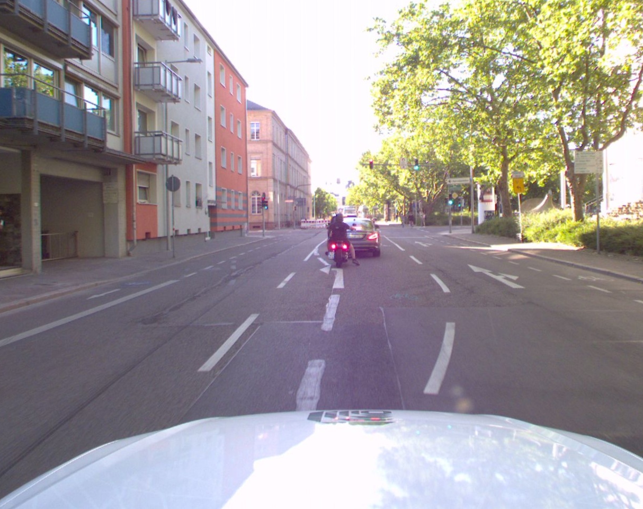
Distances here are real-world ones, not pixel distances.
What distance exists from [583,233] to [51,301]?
17.5m

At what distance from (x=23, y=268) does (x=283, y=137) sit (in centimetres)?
5774

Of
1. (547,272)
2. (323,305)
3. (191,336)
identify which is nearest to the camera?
(191,336)

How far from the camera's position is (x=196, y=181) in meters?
28.6

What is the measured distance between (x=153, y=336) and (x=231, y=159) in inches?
1214

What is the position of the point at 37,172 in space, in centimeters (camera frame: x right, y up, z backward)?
(-794, 231, -1465)

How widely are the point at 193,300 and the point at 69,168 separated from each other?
9.91 m

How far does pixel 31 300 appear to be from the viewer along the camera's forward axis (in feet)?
34.6

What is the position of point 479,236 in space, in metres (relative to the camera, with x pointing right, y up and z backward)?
(10.17, 1.22, -32.55)

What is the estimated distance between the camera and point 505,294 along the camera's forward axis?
9673 millimetres

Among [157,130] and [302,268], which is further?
[157,130]

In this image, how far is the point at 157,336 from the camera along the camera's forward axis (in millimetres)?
7123

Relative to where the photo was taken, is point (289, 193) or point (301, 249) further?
point (289, 193)

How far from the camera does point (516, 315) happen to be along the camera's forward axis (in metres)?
7.67

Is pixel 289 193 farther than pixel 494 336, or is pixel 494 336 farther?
pixel 289 193

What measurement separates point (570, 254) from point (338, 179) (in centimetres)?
4600

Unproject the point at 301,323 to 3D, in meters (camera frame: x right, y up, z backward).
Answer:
(-0.26, -0.94, -7.39)

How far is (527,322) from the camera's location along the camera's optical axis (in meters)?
7.18

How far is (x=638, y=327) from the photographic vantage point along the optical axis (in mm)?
6775

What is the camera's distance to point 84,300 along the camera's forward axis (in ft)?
35.8

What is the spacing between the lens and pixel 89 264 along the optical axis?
689 inches

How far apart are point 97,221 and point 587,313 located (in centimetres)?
1760

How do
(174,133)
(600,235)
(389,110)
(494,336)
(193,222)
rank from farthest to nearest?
(389,110) > (193,222) > (174,133) > (600,235) > (494,336)
